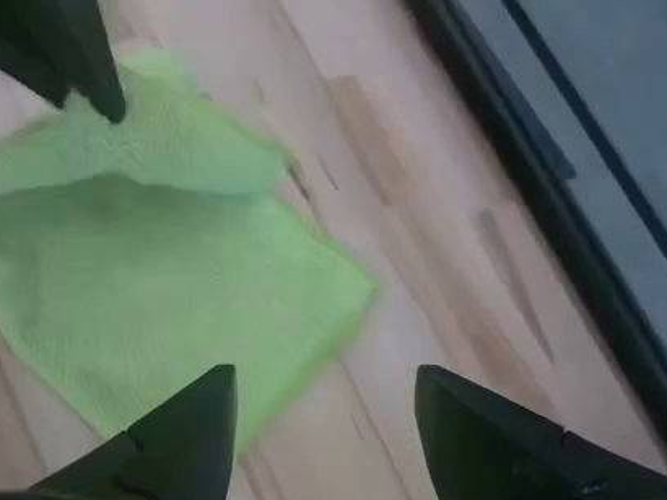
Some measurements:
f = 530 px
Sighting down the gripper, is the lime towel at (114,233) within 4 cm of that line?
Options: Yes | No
No
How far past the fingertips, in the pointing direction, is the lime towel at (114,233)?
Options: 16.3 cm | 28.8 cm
16.3 cm
